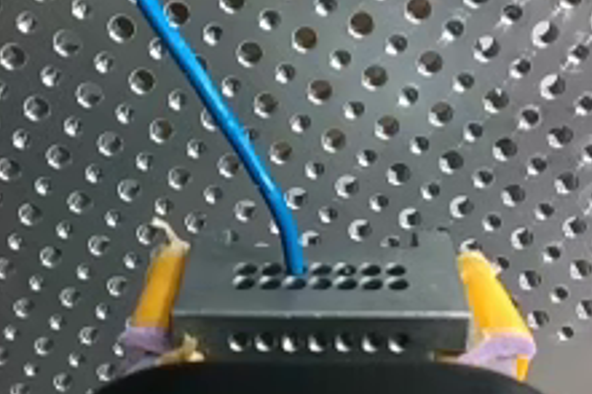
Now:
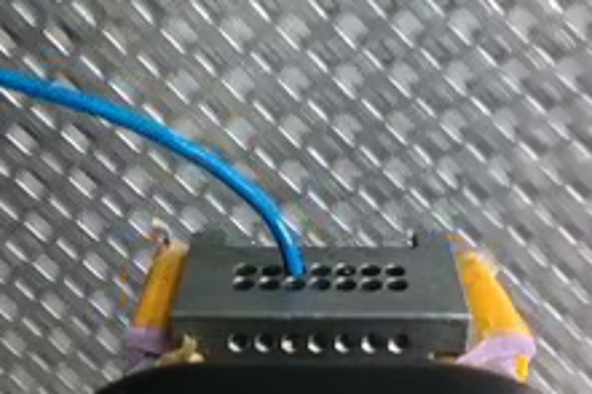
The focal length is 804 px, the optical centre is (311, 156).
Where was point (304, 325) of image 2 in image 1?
moved
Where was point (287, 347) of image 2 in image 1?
moved
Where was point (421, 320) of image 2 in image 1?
moved
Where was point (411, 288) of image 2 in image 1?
moved
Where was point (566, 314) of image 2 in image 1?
out of view
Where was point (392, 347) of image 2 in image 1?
moved
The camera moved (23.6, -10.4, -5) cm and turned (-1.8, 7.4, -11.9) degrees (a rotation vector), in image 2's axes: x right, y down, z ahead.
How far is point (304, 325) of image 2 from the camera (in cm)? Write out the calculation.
Match in image 1: it moved, so can't triangulate
Depth ≈ 11.9 cm
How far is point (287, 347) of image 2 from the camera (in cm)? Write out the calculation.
Match in image 1: it moved, so can't triangulate
Depth ≈ 12.0 cm
